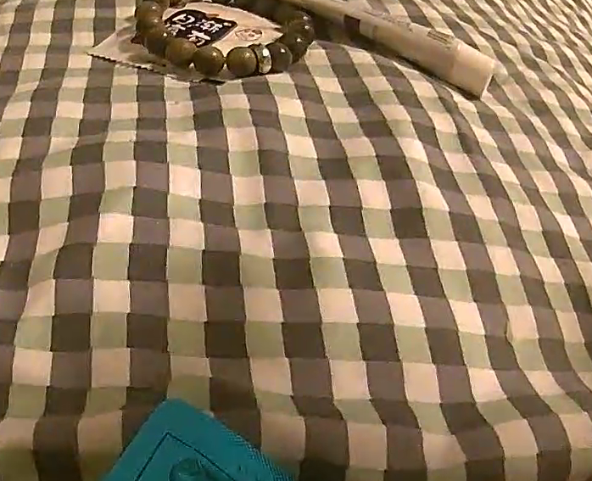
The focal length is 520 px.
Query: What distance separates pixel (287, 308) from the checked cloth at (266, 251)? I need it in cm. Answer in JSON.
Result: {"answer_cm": 1.7}
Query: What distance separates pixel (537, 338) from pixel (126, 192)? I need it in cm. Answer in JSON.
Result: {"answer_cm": 11.8}
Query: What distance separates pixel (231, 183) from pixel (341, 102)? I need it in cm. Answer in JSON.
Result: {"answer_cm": 5.9}
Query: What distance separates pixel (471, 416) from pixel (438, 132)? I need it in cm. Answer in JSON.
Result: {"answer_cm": 10.2}
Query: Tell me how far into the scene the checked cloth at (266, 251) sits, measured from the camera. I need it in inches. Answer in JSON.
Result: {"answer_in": 5.2}
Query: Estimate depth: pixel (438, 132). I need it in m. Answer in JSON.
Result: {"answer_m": 0.178}
